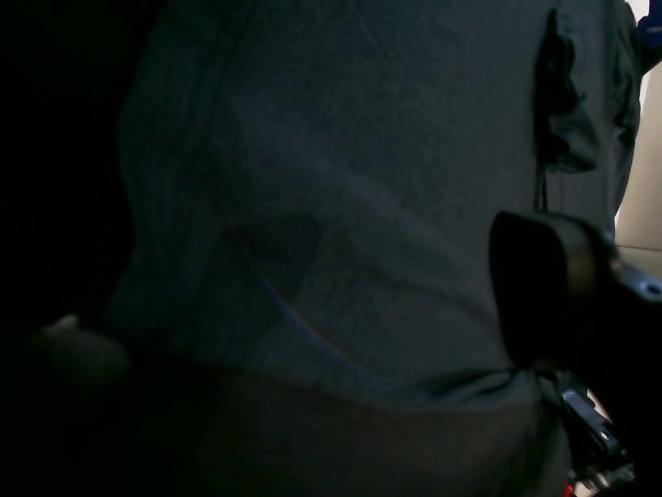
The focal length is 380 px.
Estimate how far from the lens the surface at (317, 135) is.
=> 0.146 meters
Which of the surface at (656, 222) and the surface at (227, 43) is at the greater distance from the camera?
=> The surface at (656, 222)
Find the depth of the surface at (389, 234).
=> 0.171 meters
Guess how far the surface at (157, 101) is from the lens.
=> 0.107 meters
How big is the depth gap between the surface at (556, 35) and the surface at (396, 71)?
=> 0.101 meters
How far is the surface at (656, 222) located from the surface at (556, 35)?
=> 0.538 meters
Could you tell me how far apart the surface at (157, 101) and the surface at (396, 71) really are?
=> 0.109 meters
